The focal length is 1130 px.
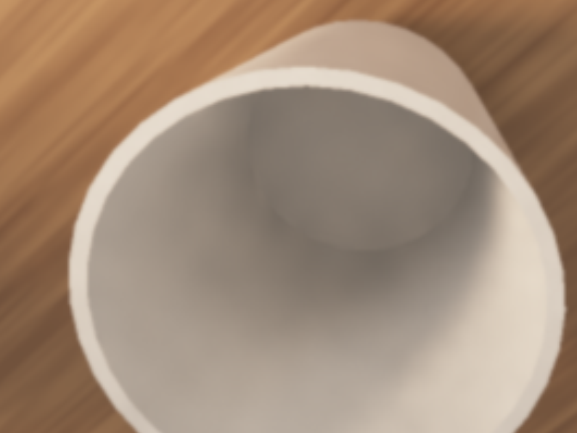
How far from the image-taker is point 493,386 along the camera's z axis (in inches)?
8.24

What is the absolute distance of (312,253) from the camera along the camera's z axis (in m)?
0.274

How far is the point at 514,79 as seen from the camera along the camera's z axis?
0.259 metres

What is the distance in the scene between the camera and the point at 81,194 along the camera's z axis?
0.947 feet

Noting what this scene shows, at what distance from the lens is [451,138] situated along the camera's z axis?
263mm

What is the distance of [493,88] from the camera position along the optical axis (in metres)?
0.261

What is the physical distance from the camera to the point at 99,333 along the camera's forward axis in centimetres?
20.7

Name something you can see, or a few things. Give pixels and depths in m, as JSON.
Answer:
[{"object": "cup", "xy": [321, 275], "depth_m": 0.269}]
